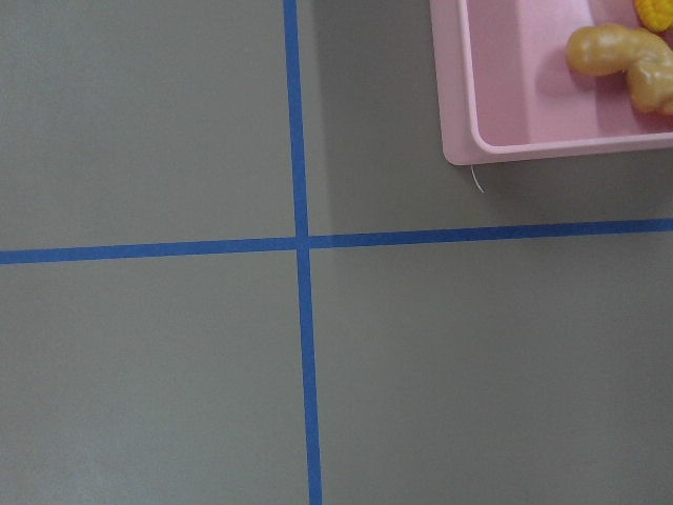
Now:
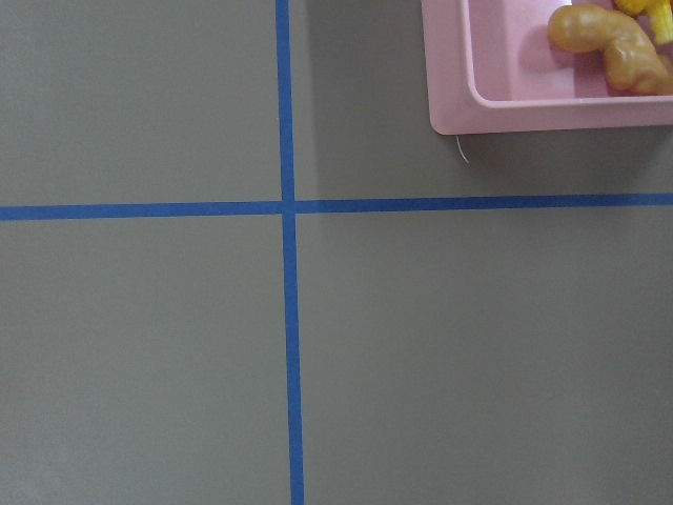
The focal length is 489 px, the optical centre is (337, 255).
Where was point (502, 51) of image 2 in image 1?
[518, 76]
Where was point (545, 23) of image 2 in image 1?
[564, 44]
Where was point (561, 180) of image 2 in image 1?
[582, 207]
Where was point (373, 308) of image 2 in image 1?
[388, 341]
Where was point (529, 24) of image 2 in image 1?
[547, 46]
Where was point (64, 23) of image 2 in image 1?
[85, 72]
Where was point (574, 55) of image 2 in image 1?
[595, 78]
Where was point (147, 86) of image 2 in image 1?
[164, 129]
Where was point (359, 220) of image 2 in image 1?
[372, 253]
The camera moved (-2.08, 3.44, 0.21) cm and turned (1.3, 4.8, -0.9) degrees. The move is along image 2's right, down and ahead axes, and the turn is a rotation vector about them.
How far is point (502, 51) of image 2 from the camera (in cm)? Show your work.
Same point in image 1: (518, 76)
Lens distortion: small
With the camera's turn undone = (518, 76) rotated by (-1.3, -4.8, 0.9) degrees = (474, 96)
Disparity in y = 96 − 51 = 45 px
Pixels from centre = 96 − 255 = -159 px
Depth = (focal length × move down − pixels from centre × move ahead) ÷ disparity = (489 × 3.44 − (-159) × 0.21) ÷ 45 = (1682.16 − (-33.39)) ÷ 45 = 1715.55 ÷ 45 = 38.1 cm
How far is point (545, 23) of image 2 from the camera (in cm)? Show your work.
Same point in image 1: (564, 44)
Lens distortion: small
With the camera's turn undone = (564, 44) rotated by (-1.3, -4.8, 0.9) degrees = (517, 67)
Disparity in y = 67 − 23 = 44 px
Pixels from centre = 67 − 255 = -188 px
Depth = (focal length × move down − pixels from centre × move ahead) ÷ disparity = (489 × 3.44 − (-188) × 0.21) ÷ 44 = (1682.16 − (-39.48)) ÷ 44 = 1721.64 ÷ 44 = 39.1 cm
